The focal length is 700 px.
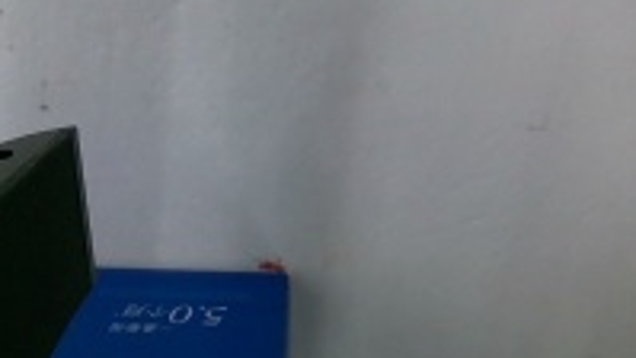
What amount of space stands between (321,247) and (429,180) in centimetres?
4.5

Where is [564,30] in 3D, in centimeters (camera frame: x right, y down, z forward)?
(7.9, -4.8, 21.8)

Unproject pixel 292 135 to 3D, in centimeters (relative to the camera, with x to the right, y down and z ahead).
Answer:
(-0.8, -1.4, 23.0)

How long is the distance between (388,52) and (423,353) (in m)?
0.115

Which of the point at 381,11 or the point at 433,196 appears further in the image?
the point at 433,196

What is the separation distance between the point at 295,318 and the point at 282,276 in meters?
0.020

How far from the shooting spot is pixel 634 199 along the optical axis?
0.241 m

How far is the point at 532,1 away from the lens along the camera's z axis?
0.705ft

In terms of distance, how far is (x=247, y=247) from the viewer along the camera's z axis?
24.4 centimetres

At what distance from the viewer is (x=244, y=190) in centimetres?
23.6

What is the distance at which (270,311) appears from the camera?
0.737ft

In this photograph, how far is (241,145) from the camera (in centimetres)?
23.0

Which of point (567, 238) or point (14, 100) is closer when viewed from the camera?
point (14, 100)

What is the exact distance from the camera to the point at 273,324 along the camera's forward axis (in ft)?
0.713

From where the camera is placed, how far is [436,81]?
0.224 meters

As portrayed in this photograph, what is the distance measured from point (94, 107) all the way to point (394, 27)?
100mm

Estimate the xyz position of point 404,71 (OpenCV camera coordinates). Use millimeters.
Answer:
(28, -35, 222)

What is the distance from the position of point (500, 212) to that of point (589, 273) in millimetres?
43

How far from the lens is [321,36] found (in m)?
0.218

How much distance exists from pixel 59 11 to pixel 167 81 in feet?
0.128
